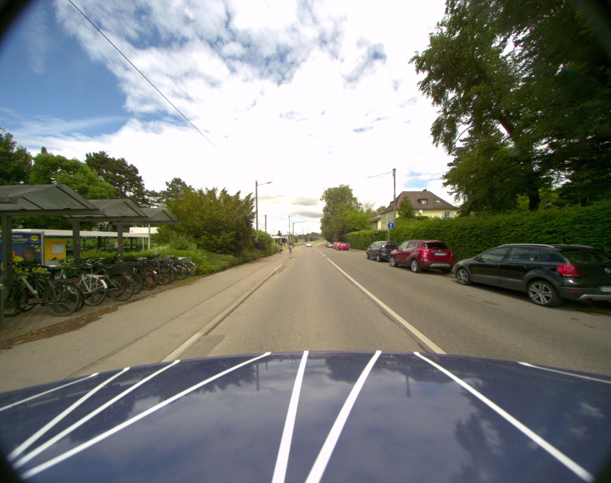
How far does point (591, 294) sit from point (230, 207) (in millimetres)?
15479

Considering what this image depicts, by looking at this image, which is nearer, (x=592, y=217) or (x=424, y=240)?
(x=592, y=217)

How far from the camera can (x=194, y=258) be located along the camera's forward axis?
32.5ft

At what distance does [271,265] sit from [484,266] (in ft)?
38.4

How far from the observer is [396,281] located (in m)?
9.09

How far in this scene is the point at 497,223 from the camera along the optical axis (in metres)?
10.5

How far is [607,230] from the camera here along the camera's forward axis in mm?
6531

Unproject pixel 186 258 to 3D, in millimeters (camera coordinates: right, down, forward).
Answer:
(-5636, 693, 10025)

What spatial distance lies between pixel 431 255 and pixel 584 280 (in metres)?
5.41

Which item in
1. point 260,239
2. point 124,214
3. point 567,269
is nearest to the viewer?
point 567,269

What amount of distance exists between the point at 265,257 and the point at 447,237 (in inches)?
628

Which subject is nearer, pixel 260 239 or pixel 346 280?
pixel 346 280

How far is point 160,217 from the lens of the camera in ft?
24.9

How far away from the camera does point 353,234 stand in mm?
43322

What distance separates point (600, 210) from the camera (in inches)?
278

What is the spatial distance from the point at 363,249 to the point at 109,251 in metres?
33.5

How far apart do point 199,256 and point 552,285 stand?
43.3 feet

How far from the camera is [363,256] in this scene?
22.8 meters

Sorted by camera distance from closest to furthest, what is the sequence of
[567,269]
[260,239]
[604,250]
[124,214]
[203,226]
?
1. [567,269]
2. [124,214]
3. [604,250]
4. [203,226]
5. [260,239]

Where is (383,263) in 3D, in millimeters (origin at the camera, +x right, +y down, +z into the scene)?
(5811, 1506, 16313)

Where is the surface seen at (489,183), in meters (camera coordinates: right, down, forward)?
(13.07, -4.32, 15.34)

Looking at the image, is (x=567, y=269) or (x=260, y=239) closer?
(x=567, y=269)

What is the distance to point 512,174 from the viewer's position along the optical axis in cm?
1669
